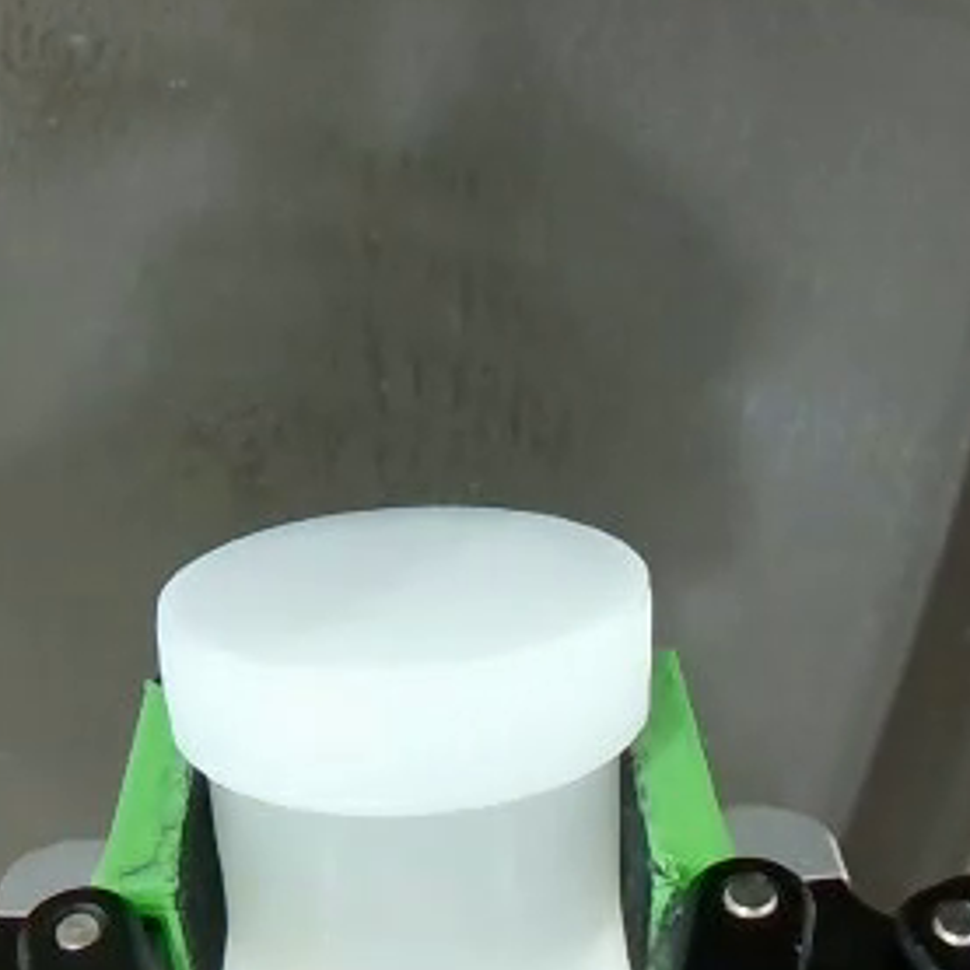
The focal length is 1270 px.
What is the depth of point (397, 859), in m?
0.118
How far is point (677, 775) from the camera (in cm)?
12.7
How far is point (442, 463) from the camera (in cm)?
22.7
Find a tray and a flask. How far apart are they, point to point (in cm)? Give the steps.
Tray: at (334, 183), depth ≈ 21.5 cm
Flask: at (400, 642), depth ≈ 12.0 cm
Difference across the image ≈ 6.6 cm
Depth difference = 21.5 - 12.0 = 9.5 cm
Distance = sqrt(difference across the image^2 + depth difference^2) = sqrt(6.6^2 + 9.5^2) = 11.6 cm
